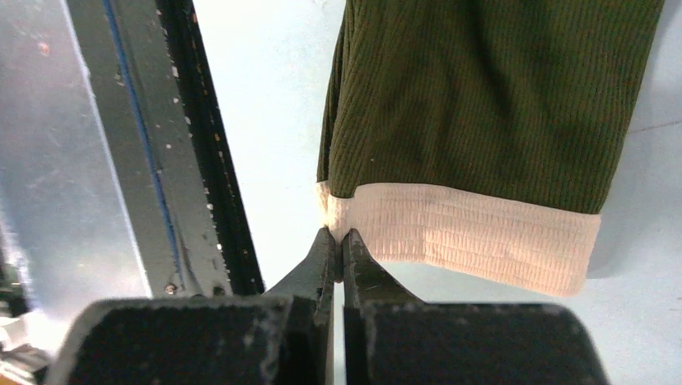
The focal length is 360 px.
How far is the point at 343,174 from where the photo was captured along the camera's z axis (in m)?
0.132

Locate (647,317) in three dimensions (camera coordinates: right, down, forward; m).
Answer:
(0.126, 0.051, 0.143)

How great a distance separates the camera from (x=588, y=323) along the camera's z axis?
0.508ft

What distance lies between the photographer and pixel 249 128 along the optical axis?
0.237 m

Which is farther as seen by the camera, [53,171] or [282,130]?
[53,171]

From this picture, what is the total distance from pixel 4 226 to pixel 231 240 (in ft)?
1.651

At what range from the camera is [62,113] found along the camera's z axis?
1.192 ft

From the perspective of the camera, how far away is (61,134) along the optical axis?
1.231 feet

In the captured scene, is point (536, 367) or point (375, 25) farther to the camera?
point (375, 25)

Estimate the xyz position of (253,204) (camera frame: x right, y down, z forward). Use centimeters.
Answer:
(-6.2, 0.8, 25.1)

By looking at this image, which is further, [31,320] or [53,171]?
[31,320]

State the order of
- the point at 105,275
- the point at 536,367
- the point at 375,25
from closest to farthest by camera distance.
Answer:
1. the point at 536,367
2. the point at 375,25
3. the point at 105,275

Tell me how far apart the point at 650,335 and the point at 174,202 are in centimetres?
31.1

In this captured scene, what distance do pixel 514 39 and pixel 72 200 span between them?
1.485 ft

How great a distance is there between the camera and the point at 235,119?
24.3cm

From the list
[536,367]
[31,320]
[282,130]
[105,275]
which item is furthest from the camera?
[31,320]

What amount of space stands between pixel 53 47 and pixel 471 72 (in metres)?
0.398

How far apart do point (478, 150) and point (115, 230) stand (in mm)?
356

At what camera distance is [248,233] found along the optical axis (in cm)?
26.5

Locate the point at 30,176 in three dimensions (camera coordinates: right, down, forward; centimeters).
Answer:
(-39.0, -2.0, 44.2)

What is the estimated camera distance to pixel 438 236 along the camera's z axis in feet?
0.519

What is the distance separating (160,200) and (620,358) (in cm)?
32.1

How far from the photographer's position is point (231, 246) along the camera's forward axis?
27.6 centimetres
